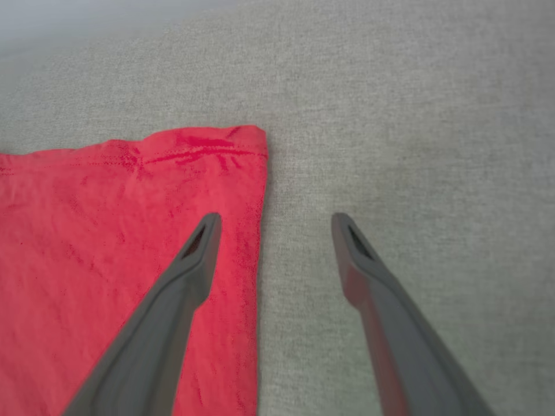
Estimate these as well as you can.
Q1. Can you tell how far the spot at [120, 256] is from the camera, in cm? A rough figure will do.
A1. 17

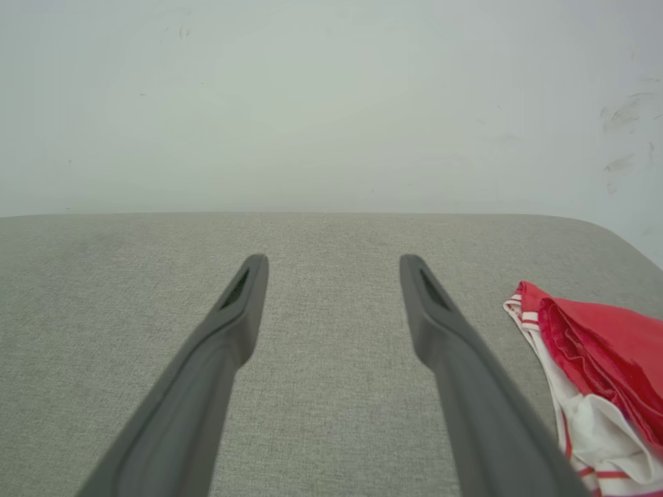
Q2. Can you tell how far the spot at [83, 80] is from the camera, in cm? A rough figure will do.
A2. 60

